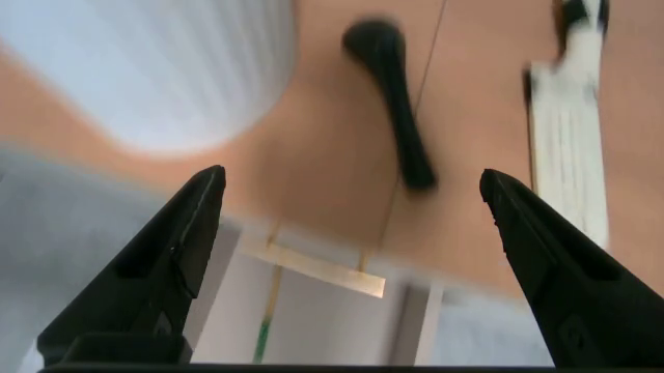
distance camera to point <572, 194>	22 cm
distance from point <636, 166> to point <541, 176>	7 cm
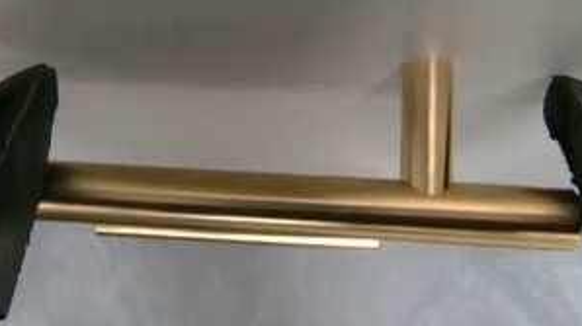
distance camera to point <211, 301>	47 cm
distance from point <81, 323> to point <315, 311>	17 cm
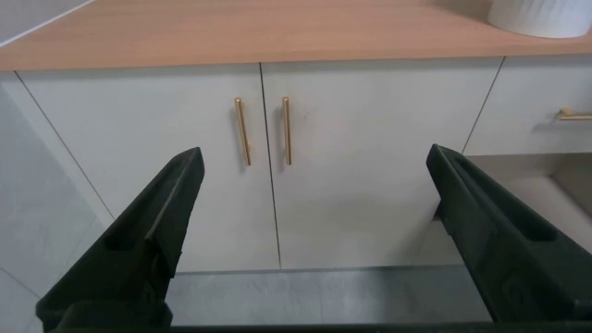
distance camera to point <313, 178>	59 cm
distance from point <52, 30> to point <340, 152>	54 cm
